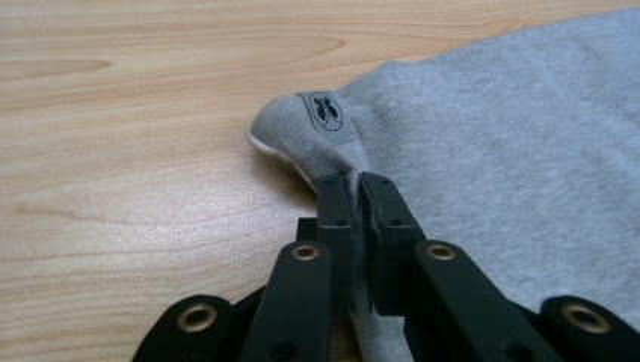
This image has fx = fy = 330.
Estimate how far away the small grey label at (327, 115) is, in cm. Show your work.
Actual span ≈ 1.7 cm
Edges: (316, 92), (340, 142)
Span in the image = √((340 - 316)² + (142 - 92)²) = 55 px
Distance from the camera = focal length × actual span / span in the image = 330 × 1.7 / 55 = 10.2 cm
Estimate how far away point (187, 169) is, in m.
0.115
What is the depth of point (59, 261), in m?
0.098
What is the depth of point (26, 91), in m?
0.121
